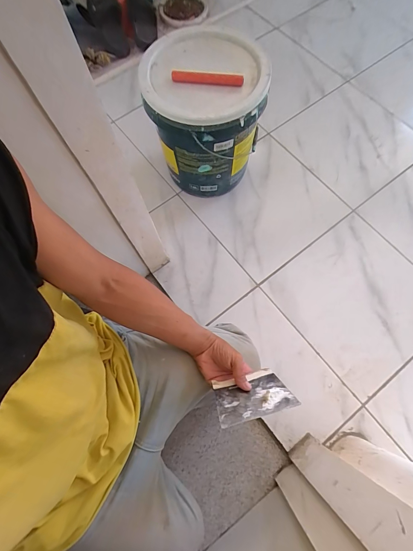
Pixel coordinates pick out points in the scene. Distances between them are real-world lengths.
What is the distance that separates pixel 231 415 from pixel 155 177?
0.802 m

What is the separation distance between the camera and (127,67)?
43.06 inches

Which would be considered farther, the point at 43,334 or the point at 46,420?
the point at 46,420

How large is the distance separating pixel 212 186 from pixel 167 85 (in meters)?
0.283

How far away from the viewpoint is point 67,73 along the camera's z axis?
0.294 m

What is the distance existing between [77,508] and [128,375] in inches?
7.81

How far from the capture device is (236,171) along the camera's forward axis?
827mm

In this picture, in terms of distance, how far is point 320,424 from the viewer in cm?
70.1

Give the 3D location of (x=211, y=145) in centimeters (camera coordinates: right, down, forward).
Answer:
(1.2, -31.4, 68.2)

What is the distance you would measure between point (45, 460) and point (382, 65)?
61.19 inches

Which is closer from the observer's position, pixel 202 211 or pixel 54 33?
pixel 54 33

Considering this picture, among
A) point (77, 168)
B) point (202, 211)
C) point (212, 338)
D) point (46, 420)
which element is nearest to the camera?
point (46, 420)

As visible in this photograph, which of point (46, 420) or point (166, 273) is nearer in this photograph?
point (46, 420)

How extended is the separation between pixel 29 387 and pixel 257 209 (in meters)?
0.791

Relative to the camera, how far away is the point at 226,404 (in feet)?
1.648

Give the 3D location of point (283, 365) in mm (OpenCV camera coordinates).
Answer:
(210, 246, 765)

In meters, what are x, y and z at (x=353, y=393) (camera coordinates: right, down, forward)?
(0.379, 0.304, 0.724)

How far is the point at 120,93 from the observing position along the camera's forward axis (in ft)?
3.609

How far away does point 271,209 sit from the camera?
3.000 feet

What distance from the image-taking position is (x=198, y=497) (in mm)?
666

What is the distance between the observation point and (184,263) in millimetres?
829

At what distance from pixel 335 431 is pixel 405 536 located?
409 mm

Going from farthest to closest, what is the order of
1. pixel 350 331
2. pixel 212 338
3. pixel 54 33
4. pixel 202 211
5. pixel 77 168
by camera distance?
pixel 202 211, pixel 350 331, pixel 212 338, pixel 77 168, pixel 54 33
